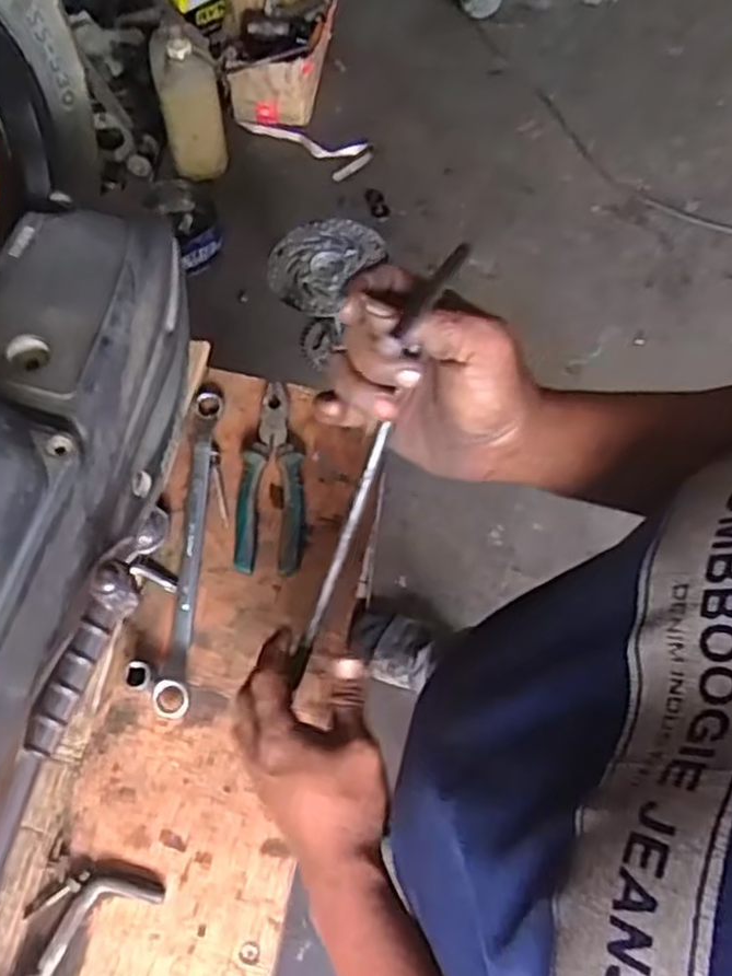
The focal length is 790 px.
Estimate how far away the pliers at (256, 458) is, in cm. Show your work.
Edges: (287, 392), (278, 572)
Actual span parallel to the image plane ≈ 15.8 cm
Span in pixels = √((287 - 278)² + (572 - 392)²) = 180 px
Depth = focal length × actual span / span in pixels = 790 × 15.8 / 180 = 69.3 cm
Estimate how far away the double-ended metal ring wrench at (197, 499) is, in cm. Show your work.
Edges: (205, 386), (168, 718)
Actual span parallel to the image plane ≈ 28.7 cm
Span in pixels = √((205 - 168)² + (718 - 386)²) = 334 px
Depth = focal length × actual span / span in pixels = 790 × 28.7 / 334 = 67.9 cm
